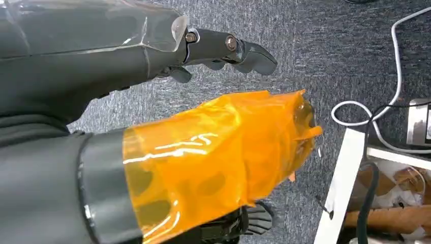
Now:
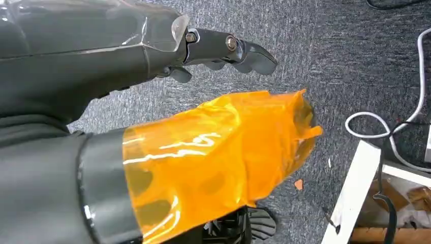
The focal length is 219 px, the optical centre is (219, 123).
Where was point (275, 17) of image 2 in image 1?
[258, 15]
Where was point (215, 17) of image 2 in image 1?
[200, 19]
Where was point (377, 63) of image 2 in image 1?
[356, 54]
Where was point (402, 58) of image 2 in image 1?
[379, 48]
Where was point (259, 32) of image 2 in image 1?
[244, 31]
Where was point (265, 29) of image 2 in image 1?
[249, 27]
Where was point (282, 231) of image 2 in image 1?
[278, 223]
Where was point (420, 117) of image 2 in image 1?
[399, 102]
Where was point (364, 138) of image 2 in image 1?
[350, 126]
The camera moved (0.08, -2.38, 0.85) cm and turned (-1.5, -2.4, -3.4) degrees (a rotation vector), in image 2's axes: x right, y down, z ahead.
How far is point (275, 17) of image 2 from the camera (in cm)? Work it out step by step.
Same point in image 1: (258, 15)
Lens distortion: small
Corrected for the turn = (258, 15) rotated by (1.5, 2.4, 3.4) degrees = (275, 10)
Shift in y = 10 − 17 = -7 px, too small to triangulate
Depth ≈ 65.3 cm
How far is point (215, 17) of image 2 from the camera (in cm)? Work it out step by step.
Same point in image 1: (200, 19)
Lens distortion: small
Corrected for the turn = (200, 19) rotated by (1.5, 2.4, 3.4) degrees = (215, 11)
Shift in y = 11 − 17 = -6 px, too small to triangulate
Depth ≈ 73.9 cm
